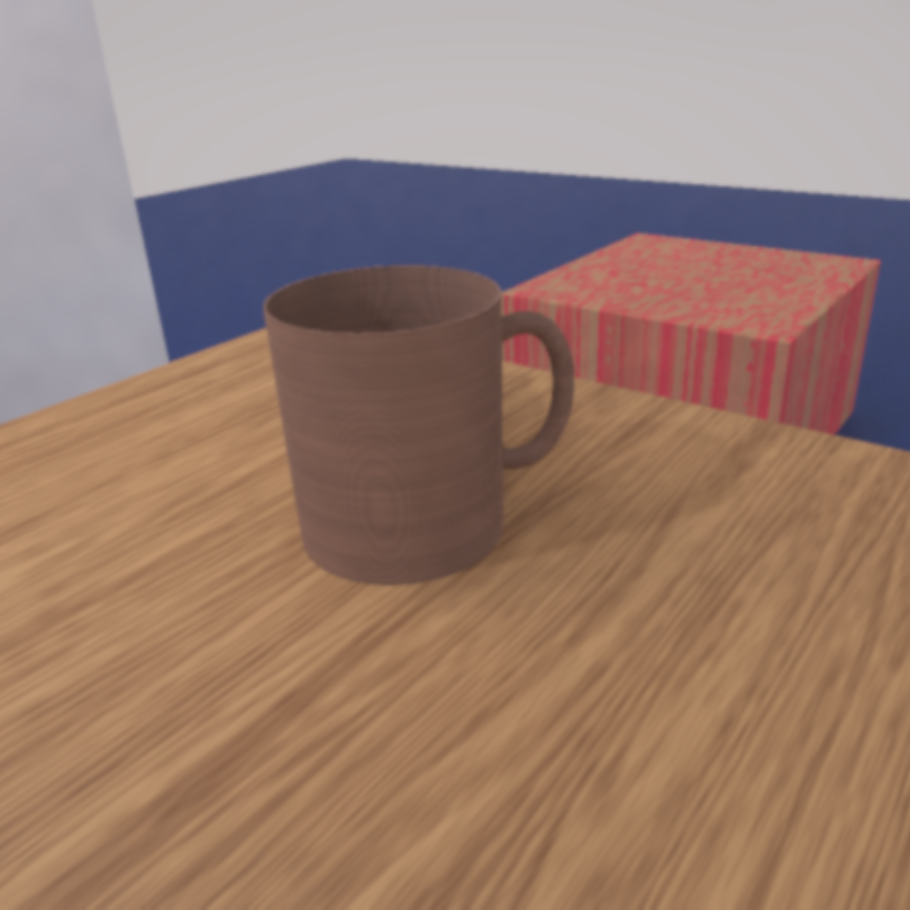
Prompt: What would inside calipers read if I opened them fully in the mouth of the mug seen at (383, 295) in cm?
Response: 9.2 cm

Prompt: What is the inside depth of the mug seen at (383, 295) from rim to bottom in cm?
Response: 10.7 cm

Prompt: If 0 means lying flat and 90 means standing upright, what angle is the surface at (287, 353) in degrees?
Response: 89°

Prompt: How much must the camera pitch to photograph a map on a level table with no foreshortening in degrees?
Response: 63°

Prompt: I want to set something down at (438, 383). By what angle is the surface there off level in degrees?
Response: 90°

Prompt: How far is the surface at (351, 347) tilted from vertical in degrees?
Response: 0°

